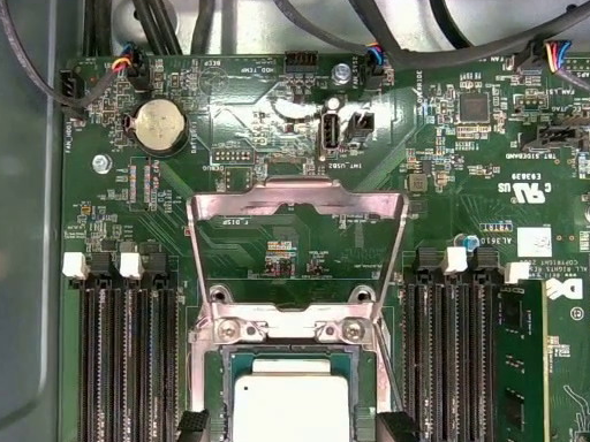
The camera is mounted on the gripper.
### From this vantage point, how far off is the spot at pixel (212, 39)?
20.1 cm

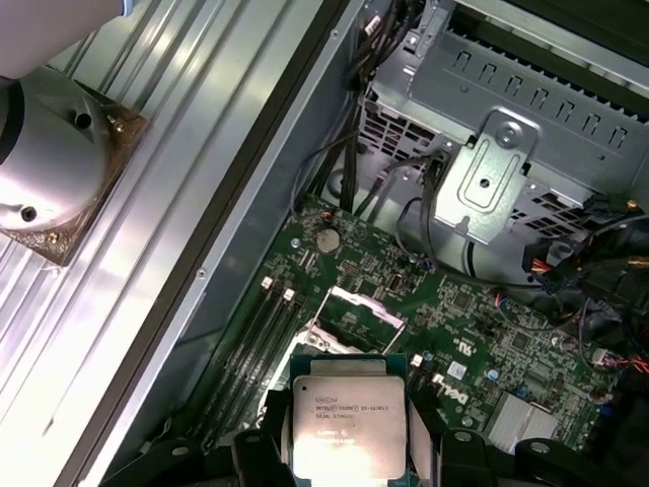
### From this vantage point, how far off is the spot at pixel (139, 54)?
38.4 cm

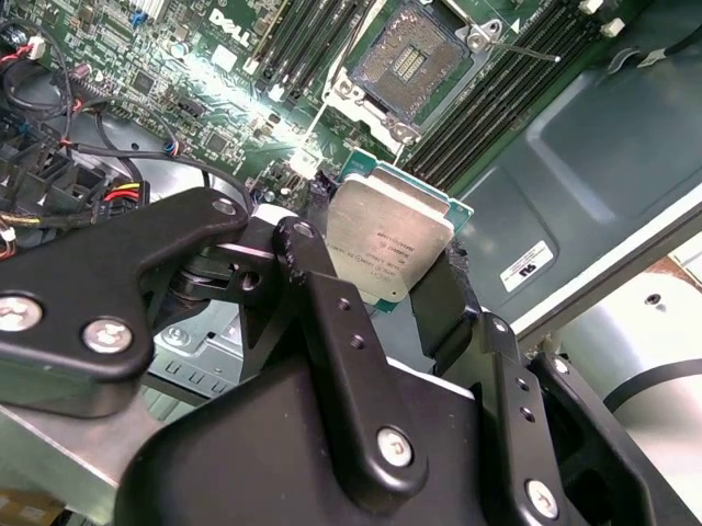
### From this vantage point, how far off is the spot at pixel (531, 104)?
28.6 cm

